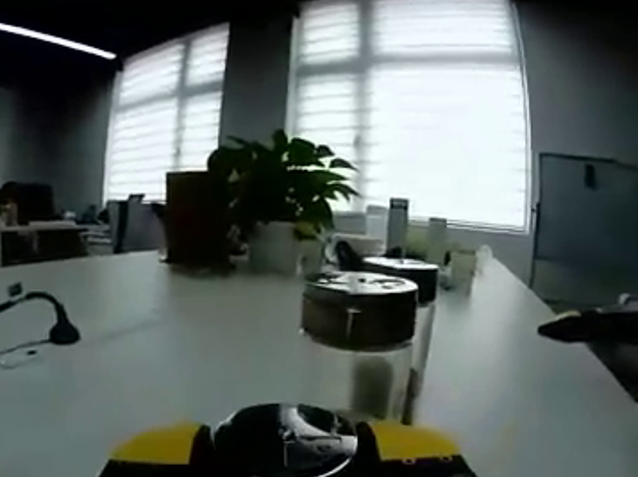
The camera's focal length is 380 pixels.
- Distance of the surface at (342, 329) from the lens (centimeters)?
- About 15.2 cm.
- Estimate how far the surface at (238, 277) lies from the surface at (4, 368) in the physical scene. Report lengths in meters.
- About 0.589 m.
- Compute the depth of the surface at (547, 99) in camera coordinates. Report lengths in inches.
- About 76.2 in.
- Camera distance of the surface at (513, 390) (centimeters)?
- About 31.4 cm.
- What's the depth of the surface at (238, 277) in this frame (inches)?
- About 32.3 in.
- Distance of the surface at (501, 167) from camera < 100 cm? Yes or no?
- No.
